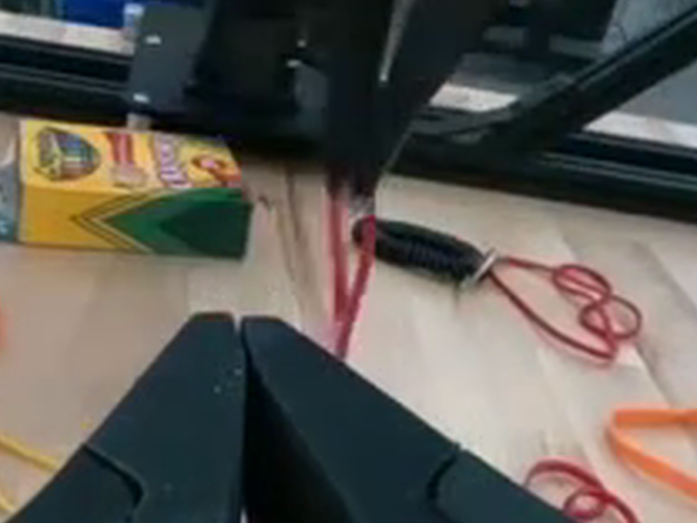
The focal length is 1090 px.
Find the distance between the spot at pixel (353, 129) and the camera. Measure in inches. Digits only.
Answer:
10.7
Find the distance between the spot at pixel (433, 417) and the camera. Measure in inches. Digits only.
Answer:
15.5
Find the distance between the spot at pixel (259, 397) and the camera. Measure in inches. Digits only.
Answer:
3.5
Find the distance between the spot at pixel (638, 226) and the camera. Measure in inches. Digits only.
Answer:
23.7
